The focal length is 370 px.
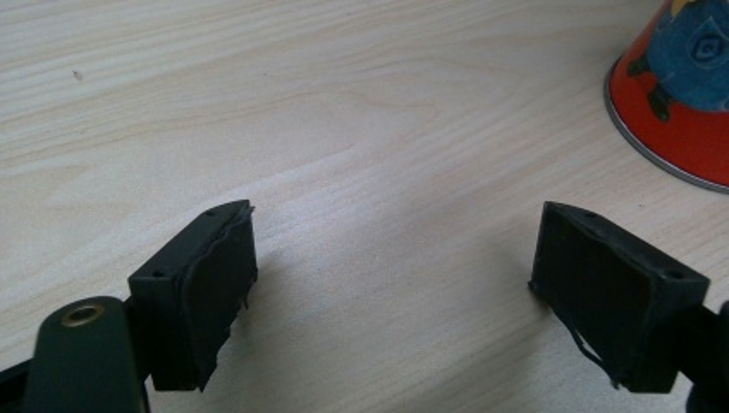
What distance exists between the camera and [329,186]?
119 millimetres

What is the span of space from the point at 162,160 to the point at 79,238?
0.033 metres

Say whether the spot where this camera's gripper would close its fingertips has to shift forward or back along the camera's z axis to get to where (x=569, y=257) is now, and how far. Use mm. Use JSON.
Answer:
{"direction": "back", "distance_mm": 35}

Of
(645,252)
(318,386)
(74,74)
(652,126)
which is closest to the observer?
(645,252)

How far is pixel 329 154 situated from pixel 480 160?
0.165ft

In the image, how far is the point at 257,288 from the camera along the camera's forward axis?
10.3 cm

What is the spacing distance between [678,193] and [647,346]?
8.2 cm

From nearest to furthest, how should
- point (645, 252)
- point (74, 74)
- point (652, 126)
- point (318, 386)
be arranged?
1. point (645, 252)
2. point (318, 386)
3. point (652, 126)
4. point (74, 74)

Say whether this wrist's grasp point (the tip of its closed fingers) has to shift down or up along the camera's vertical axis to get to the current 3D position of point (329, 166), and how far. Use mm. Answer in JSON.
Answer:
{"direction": "up", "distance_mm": 21}

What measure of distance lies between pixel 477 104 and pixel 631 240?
0.261ft

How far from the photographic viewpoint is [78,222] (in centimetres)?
11.2

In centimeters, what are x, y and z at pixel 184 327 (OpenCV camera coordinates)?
(-2.9, 2.0, 6.0)

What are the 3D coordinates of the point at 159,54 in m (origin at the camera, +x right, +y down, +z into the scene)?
(-0.082, -0.061, 0.147)

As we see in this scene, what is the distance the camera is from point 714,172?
11.3 cm

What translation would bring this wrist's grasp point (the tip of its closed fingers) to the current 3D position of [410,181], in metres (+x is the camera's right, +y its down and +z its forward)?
(0.005, -0.015, 0.006)

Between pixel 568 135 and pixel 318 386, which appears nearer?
pixel 318 386

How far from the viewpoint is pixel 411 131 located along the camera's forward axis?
129 mm

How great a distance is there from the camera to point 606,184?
119mm

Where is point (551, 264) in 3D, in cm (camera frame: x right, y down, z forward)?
(4.3, 1.3, 8.5)

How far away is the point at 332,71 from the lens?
0.468 ft

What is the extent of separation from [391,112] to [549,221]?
6.9 cm

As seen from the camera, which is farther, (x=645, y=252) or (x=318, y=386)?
(x=318, y=386)

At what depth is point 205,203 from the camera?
0.116 meters

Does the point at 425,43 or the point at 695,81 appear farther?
the point at 425,43

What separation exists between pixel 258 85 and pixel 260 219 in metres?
0.057

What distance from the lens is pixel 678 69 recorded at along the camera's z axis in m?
0.106

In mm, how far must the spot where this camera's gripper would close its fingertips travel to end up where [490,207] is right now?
30
